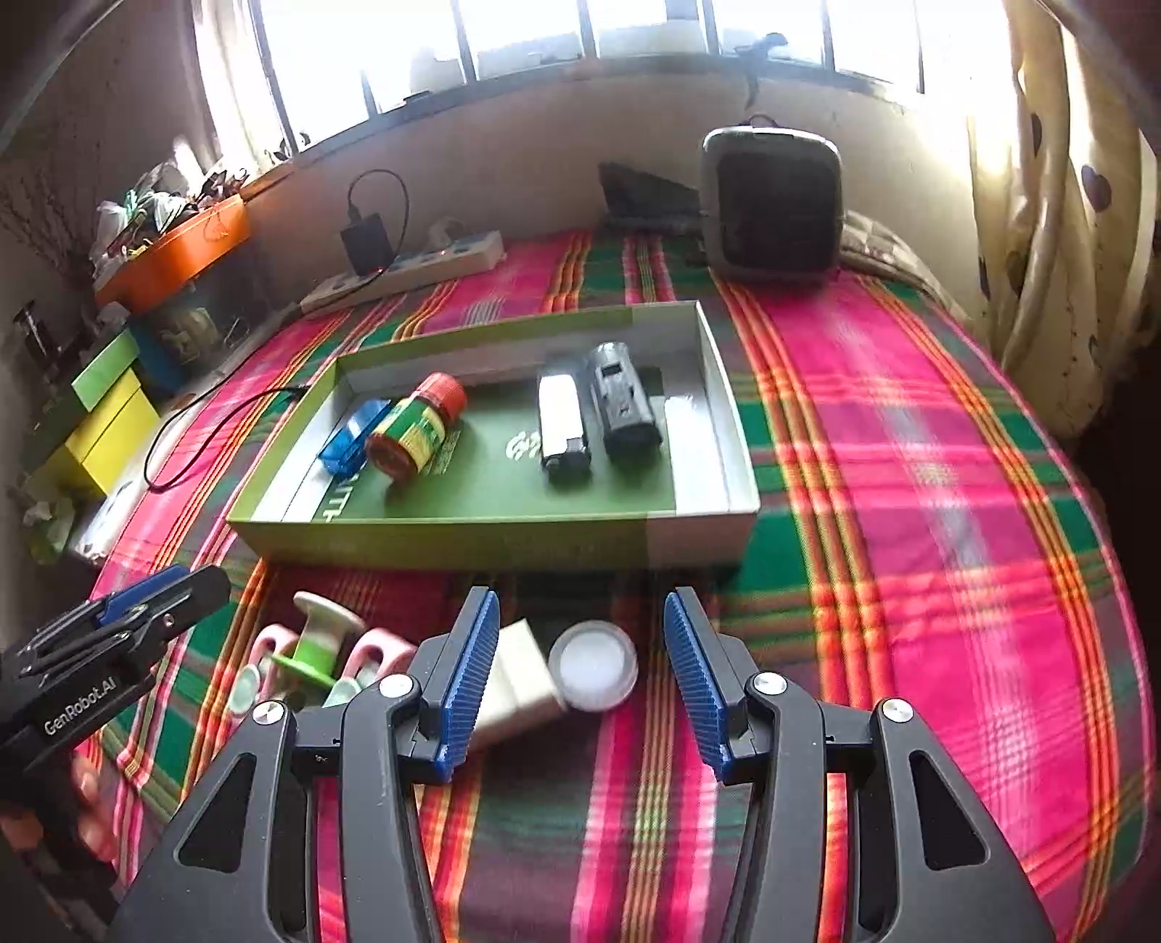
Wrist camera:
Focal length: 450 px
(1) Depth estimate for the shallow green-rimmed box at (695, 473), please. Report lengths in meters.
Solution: I'd say 0.196 meters.
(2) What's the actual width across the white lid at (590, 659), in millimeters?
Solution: 26 millimeters wide.
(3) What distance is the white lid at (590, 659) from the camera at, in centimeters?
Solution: Looks like 13.3 centimeters.
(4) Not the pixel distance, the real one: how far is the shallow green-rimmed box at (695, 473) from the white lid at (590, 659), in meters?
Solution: Close to 0.100 meters.
